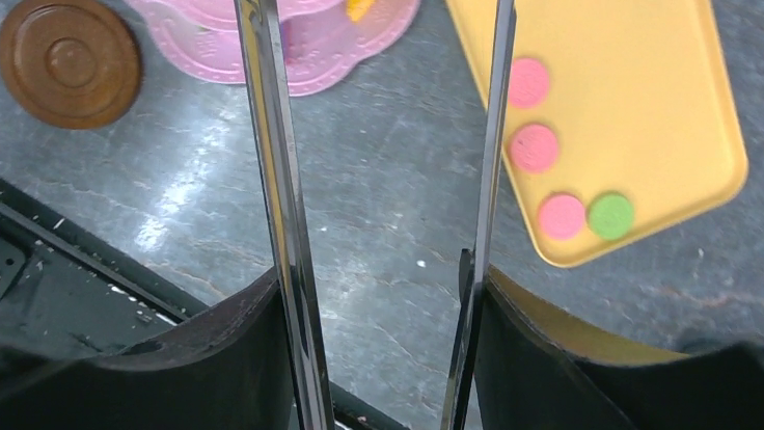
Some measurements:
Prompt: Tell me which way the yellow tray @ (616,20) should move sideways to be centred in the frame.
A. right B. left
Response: B

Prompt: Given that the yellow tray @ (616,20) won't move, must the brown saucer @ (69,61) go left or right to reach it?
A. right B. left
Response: A

